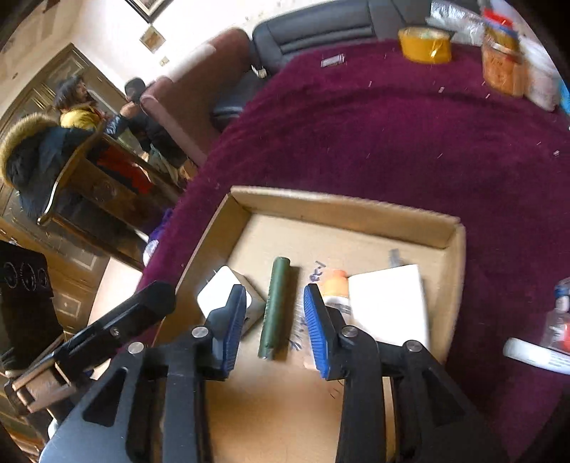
How far does the camera sit from the green cylinder at 276,306 in millimeters? No need to be exact.
150 mm

So how far away from us is point 341,151 in this picture in millimeters? No need to be exact.
207 mm

Estimate how far from the lens point 167,152 is. Answer in millimeters. No need to be exact.
1281 mm

Point 336,199 further away than point 222,255?
no

what is distance of point 332,369 to the camera
Answer in millimeters. No need to be exact.
64 mm

Estimate how far from the lens point 383,113 is. Answer in millimeters. No need to be exact.
205 mm

What distance separates point 341,151 from the green cylinder at 276,306 in millimeters? No need to be exact.
161 mm

What's the spatial distance between point 222,255 and point 289,211 in millimeters? No need to be exact.
78 mm

